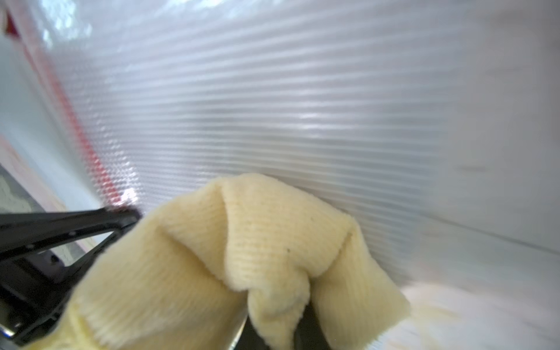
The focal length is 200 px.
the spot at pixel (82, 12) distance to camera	8.8 cm
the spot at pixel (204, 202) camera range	6.8 cm
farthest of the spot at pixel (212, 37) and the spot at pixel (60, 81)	the spot at pixel (60, 81)
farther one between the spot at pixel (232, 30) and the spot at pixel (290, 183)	the spot at pixel (290, 183)
